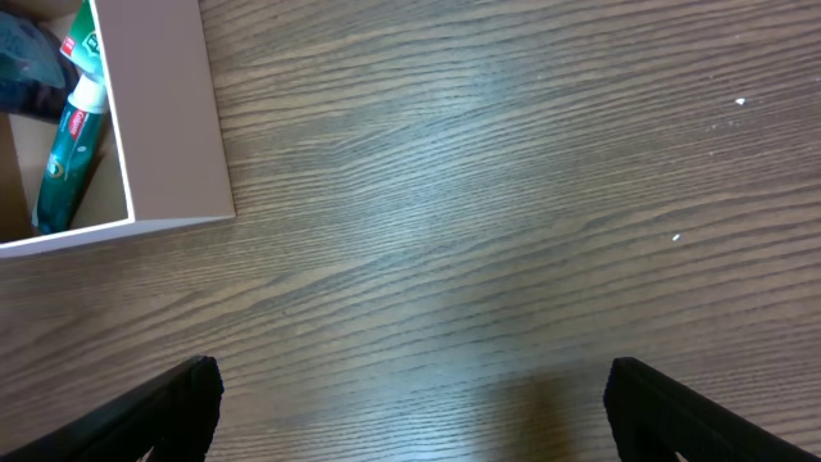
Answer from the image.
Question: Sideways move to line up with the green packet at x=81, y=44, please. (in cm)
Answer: 23.4 to the left

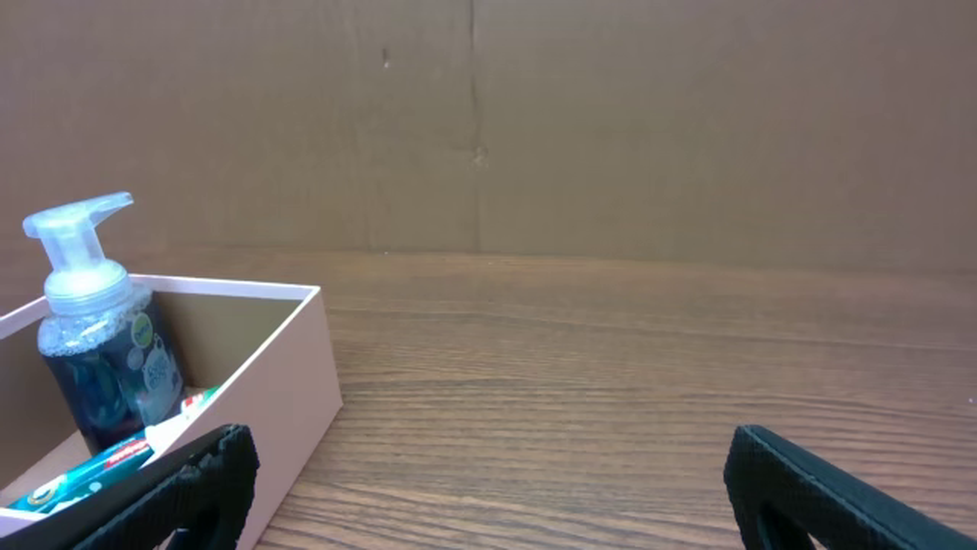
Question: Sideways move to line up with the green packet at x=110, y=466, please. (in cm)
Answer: 22.0 to the left

